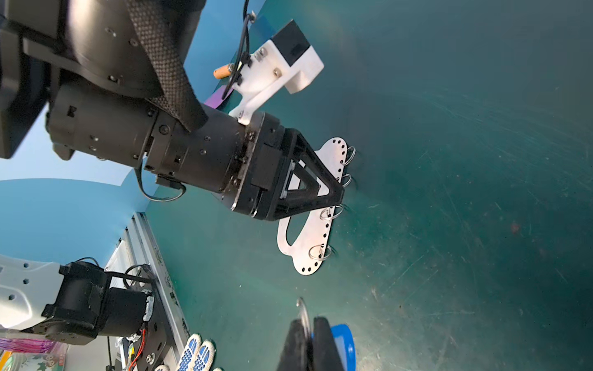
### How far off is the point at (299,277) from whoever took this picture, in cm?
About 29.8 centimeters from the camera.

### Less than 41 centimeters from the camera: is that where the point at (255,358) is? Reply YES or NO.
YES

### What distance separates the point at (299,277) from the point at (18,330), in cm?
I get 32.4 centimeters.

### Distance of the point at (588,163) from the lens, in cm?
Close to 17.4 centimeters.

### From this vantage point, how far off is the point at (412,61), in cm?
About 30.2 centimeters.

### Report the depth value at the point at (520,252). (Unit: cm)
I'd estimate 18.2 centimeters.

